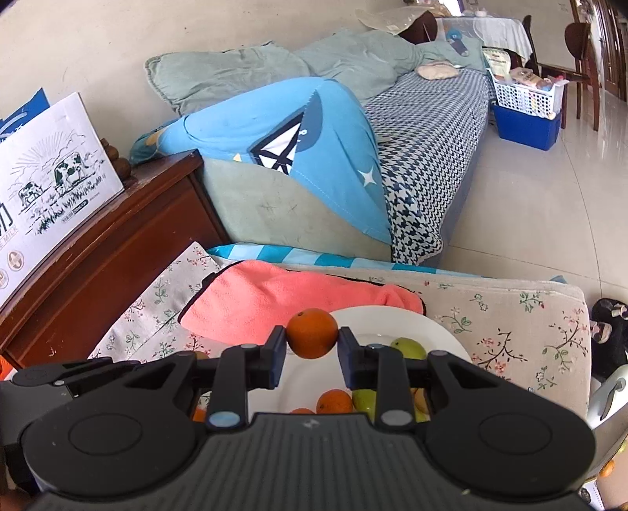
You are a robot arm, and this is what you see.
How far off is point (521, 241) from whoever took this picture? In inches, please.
Around 28.6 inches.
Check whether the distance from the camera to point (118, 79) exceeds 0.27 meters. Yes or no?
Yes
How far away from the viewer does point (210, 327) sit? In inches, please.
It's roughly 13.3 inches from the lens.
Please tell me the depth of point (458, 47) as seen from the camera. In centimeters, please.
I'd estimate 114.2 centimeters.
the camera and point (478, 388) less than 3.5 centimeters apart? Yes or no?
No
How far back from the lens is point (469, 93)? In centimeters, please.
It's 92.4 centimeters away.
